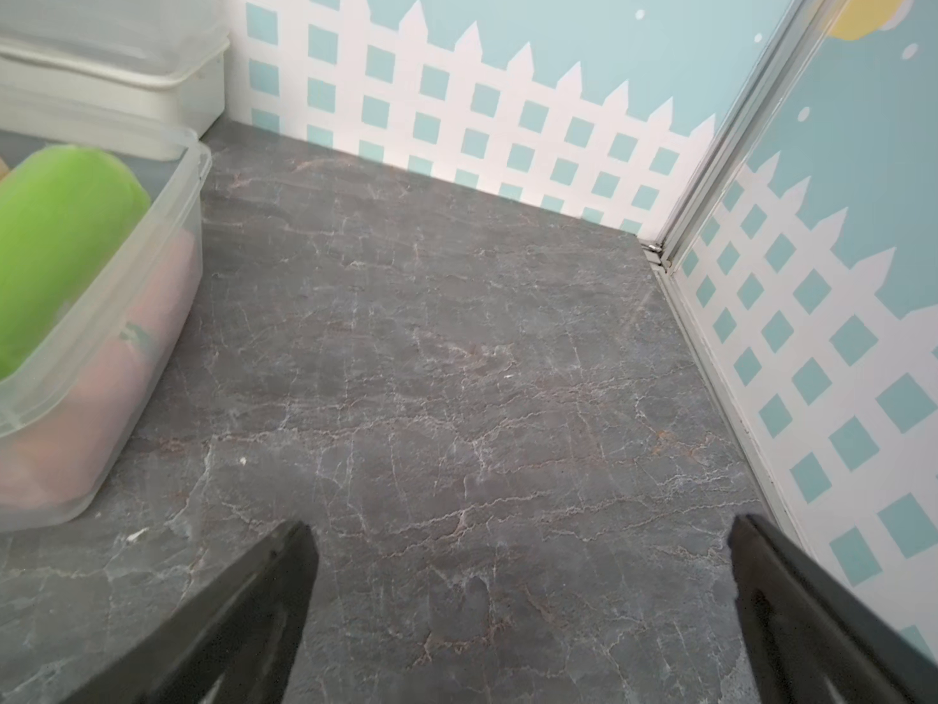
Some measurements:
How far is the green roll at [14, 269] from the end effector fingertips? Measure in mm. Answer in JSON. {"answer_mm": 228}
